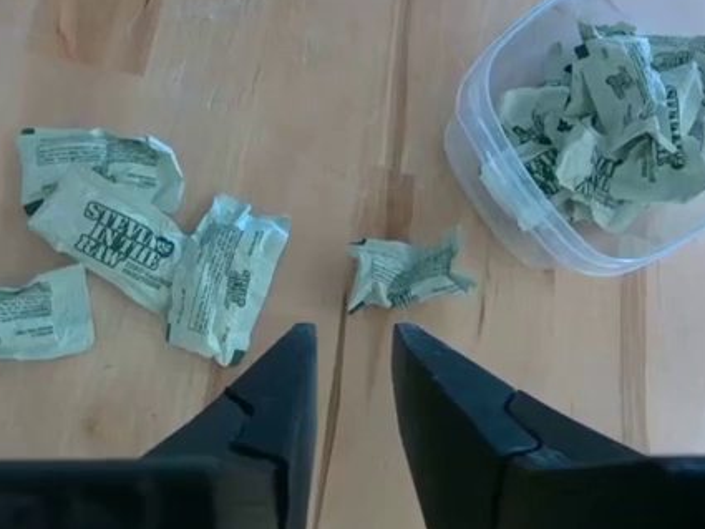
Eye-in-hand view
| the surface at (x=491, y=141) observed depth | 177mm. |
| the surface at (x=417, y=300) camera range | 198mm. |
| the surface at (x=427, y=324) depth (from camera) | 207mm. |
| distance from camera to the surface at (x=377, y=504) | 190mm. |
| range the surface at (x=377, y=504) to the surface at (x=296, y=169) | 125mm. |
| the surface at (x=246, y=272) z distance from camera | 183mm. |
